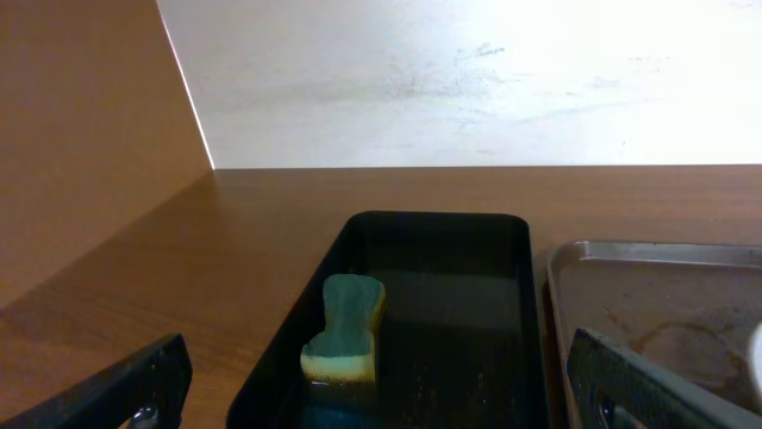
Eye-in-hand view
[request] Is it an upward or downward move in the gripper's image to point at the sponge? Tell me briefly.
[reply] Move the hand down.
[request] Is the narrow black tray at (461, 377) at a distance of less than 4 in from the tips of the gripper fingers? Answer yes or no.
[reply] No
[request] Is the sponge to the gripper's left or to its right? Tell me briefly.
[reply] My answer: left.
